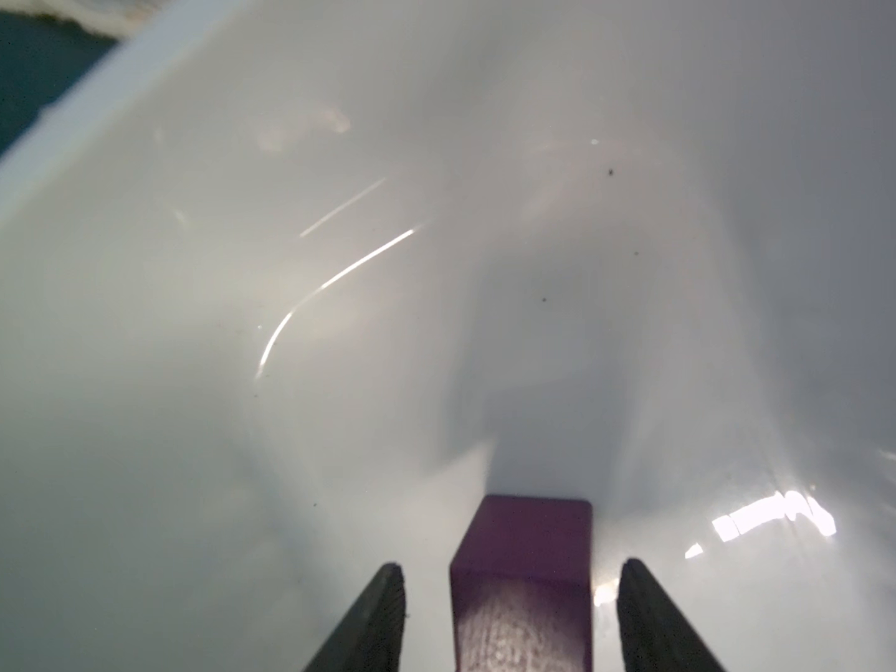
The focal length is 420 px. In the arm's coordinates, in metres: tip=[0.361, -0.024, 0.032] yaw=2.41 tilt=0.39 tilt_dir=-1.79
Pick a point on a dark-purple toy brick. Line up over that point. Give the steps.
Dark-purple toy brick: at (518, 583)
Going straight down, the gripper lands at: (504, 591)
Gap right in the image ~ 0.006 m
Gap up in the image ~ 0.012 m
Image right, in the arm's axes = (cos(yaw), sin(yaw)) = (cos(2.41), sin(2.41)) = (-0.744, 0.668)
Image up, in the arm's axes = (-sin(yaw), cos(yaw)) = (-0.668, -0.744)
Move = gap right * image right + gap up * image up = 0.006 * (-0.744, 0.668) + 0.012 * (-0.668, -0.744) = (-0.012, -0.005) m
Target = tip + move = (0.361, -0.024) + (-0.012, -0.005) = (0.349, -0.029) m
Distance to move = sqrt((-0.012)**2 + (-0.005)**2) = 0.013 m
Lined up before the move (within 0.02 m)? 0.013 < 0.02, so yes
